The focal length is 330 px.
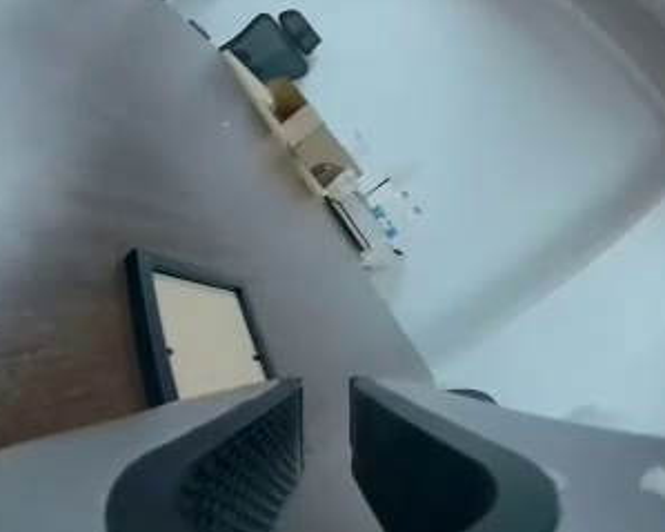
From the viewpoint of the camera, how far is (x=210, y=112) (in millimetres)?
478

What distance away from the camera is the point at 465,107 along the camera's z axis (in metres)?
1.562

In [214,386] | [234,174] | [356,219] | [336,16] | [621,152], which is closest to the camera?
[214,386]

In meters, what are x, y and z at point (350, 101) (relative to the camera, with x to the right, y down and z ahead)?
(0.100, -0.931, 1.756)

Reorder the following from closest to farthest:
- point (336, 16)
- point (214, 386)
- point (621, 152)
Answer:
1. point (214, 386)
2. point (621, 152)
3. point (336, 16)

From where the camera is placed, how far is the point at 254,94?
98.7 cm

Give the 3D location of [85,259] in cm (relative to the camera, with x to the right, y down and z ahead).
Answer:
(-13.0, -0.1, 15.6)

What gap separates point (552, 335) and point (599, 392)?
1.340 ft

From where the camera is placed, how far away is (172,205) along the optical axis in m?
0.257

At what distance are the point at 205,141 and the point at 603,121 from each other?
190.5 centimetres

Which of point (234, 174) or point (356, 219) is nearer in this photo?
point (234, 174)

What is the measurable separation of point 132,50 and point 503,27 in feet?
6.349

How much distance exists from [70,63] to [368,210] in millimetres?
974

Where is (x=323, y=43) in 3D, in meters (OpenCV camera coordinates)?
(-0.058, -1.356, 1.784)

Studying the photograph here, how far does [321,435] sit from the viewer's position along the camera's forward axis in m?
0.249

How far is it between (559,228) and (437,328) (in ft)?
2.605

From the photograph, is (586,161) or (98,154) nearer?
(98,154)

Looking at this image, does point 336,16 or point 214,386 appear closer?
point 214,386

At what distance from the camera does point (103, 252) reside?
0.169 metres

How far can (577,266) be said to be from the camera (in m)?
1.448

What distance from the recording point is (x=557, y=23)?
1351mm

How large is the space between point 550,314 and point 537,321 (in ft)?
0.218

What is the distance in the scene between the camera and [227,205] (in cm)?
35.1
